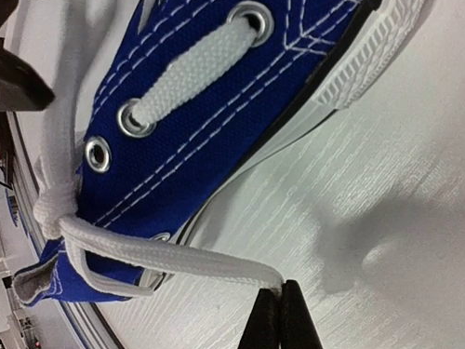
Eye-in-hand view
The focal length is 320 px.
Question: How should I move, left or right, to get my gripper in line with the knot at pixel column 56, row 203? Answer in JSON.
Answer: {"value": "left"}

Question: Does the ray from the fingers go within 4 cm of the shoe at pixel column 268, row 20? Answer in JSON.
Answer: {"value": false}

